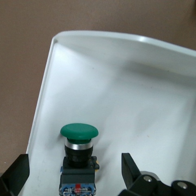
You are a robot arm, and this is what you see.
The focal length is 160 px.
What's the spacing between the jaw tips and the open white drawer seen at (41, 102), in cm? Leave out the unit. 7.0
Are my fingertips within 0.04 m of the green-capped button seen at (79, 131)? Yes
